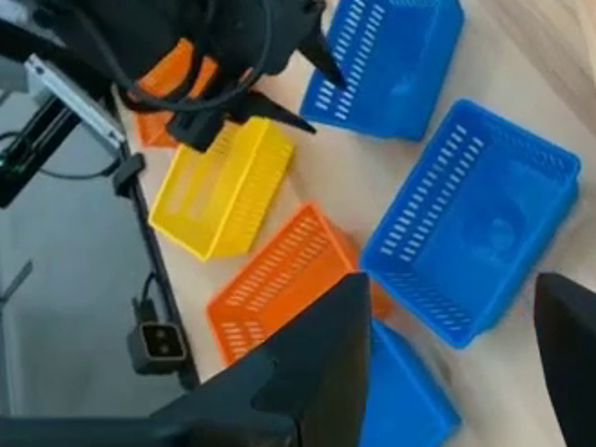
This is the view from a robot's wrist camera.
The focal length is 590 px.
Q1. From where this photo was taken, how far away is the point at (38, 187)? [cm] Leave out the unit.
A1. 271

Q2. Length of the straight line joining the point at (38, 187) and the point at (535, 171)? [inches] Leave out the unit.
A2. 102

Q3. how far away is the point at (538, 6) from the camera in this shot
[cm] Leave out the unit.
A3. 46

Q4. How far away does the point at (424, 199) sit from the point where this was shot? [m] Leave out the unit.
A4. 0.45

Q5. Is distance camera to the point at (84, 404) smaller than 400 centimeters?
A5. yes

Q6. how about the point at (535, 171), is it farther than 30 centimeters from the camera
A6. yes

